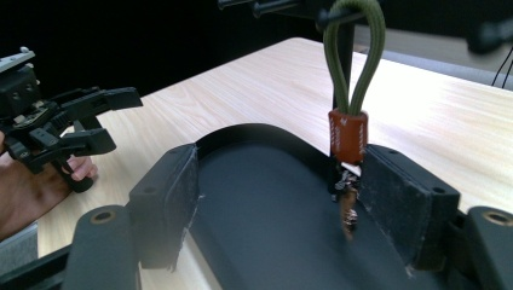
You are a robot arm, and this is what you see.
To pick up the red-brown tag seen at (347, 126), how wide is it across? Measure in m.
approximately 0.022 m
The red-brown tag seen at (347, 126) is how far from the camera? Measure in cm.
approximately 16.0 cm
